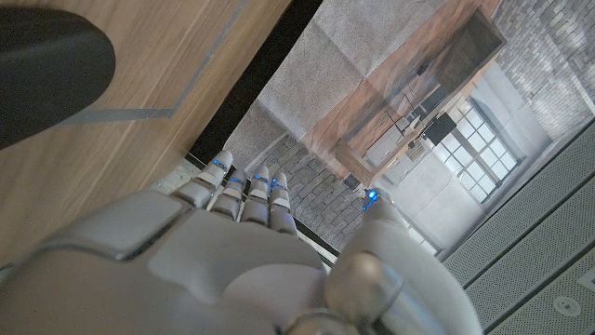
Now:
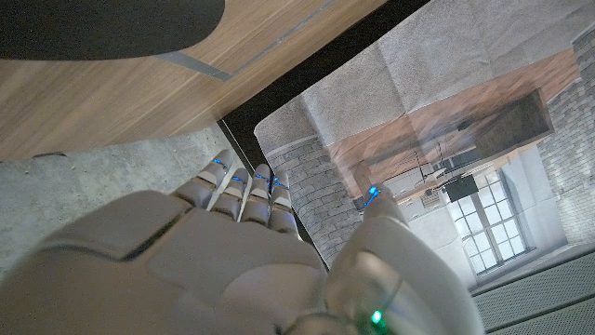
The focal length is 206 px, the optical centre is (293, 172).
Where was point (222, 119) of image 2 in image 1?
[189, 153]
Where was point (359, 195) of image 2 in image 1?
[348, 174]
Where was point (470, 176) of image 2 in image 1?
[445, 114]
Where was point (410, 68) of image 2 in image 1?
[353, 32]
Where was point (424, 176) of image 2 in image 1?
[402, 131]
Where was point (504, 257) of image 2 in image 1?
[500, 177]
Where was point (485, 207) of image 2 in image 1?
[468, 138]
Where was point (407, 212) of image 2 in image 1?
[398, 171]
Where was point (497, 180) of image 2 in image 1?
[470, 107]
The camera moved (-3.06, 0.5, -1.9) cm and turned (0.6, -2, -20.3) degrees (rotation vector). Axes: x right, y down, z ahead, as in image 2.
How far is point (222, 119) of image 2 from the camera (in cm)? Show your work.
In image 1: (189, 153)
Lens distortion: small
With the camera's turn undone = (189, 153) rotated by (-0.6, 2, 20.3) degrees = (210, 122)
Disparity in x = 210 - 222 = -12 px
Pixels from centre = 210 - 293 = -83 px
Depth = (focal length * move right - pixels from centre * move ahead) / disparity = (206 * (-3.06) - (-83) * (-1.9)) / (-12) = (-630.36 - 157.7) / (-12) = -788.06 / (-12) = 65.7 cm
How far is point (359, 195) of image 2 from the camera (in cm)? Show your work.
In image 1: (348, 174)
Lens distortion: small
With the camera's turn undone = (348, 174) rotated by (-0.6, 2, 20.3) degrees = (351, 197)
Disparity in x = 351 - 359 = -8 px, too small to triangulate
Depth by eye ≈ 63.7 cm
